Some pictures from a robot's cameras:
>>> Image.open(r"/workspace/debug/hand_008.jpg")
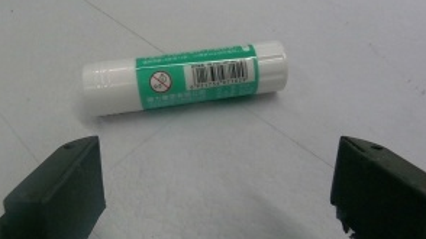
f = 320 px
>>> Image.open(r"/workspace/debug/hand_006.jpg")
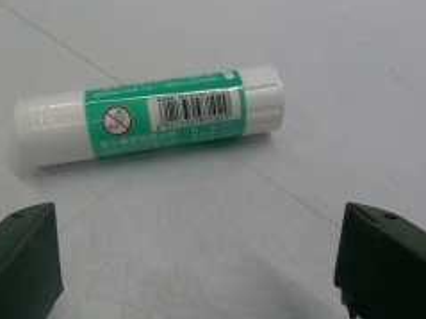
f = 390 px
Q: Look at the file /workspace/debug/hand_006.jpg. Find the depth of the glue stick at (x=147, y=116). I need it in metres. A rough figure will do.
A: 0.14
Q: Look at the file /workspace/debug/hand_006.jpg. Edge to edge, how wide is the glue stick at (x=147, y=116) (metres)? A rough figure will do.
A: 0.02
